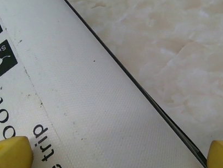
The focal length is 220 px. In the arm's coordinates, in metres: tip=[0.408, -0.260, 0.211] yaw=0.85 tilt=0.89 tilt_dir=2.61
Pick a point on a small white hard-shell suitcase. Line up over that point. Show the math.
Small white hard-shell suitcase: pixel (89, 125)
Spot straight below the gripper: (120, 151)
Offset right in the picture ~ -0.013 m
Offset up in the picture ~ 0.011 m
Picture right, in the arm's axes = (cos(yaw), sin(yaw)) = (cos(0.85), sin(0.85)) = (0.660, 0.751)
Picture up, in the arm's axes = (-sin(yaw), cos(yaw)) = (-0.751, 0.660)
Move = offset right * picture right + offset up * picture up = -0.013 * (0.660, 0.751) + 0.011 * (-0.751, 0.660) = (-0.017, -0.003) m
Target = tip + move = (0.408, -0.260) + (-0.017, -0.003) = (0.391, -0.263) m
Distance to move = sqrt((-0.017)**2 + (-0.003)**2) = 0.017 m
Already lined up (within 0.02 m)? 0.017 < 0.02, so yes
